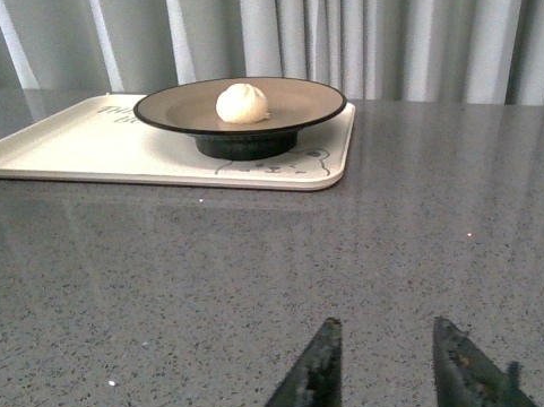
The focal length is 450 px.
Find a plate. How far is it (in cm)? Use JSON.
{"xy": [301, 104], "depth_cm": 53.7}
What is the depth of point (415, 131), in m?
0.561
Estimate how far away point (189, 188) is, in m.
0.416
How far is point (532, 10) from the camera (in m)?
0.647
